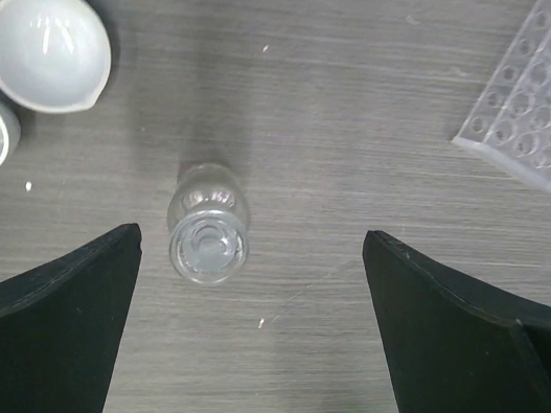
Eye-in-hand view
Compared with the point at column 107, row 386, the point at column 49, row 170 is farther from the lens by 13.1 centimeters.
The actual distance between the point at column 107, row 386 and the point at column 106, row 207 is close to 16.5 centimeters.
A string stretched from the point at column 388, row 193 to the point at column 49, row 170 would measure 22.7 centimeters.
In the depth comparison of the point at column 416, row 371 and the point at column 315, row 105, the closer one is the point at column 416, row 371.
